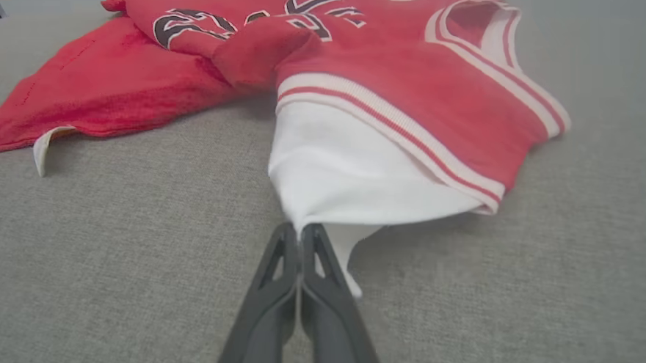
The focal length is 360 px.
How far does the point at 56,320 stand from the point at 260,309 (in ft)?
0.371

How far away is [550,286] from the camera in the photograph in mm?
133

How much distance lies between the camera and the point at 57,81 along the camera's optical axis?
0.242m

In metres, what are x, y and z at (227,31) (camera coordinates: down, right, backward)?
(-0.106, -0.068, -0.259)

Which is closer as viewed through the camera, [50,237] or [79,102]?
[50,237]

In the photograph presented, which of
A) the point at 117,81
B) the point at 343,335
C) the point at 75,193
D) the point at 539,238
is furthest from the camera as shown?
the point at 117,81

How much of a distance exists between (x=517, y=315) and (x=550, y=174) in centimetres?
7.5

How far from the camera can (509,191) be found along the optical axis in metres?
0.164

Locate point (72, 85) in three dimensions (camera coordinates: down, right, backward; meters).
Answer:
(-0.066, -0.170, -0.235)

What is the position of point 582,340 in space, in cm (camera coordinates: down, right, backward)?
(5.2, 8.4, -12.1)

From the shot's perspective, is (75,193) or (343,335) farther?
(75,193)

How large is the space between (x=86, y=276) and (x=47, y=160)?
91 millimetres

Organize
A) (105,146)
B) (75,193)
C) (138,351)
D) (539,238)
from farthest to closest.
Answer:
(105,146), (75,193), (539,238), (138,351)

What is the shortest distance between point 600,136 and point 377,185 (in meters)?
0.135

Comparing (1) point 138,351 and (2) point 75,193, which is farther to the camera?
(2) point 75,193

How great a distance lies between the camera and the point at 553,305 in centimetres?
12.9

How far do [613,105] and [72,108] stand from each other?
0.994 feet

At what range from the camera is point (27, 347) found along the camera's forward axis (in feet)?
0.409

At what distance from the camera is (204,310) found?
131 millimetres

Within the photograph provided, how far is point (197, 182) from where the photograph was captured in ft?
0.568

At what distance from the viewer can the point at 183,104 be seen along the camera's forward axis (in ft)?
0.662

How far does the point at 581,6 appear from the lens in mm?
596

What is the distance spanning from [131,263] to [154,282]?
16 mm
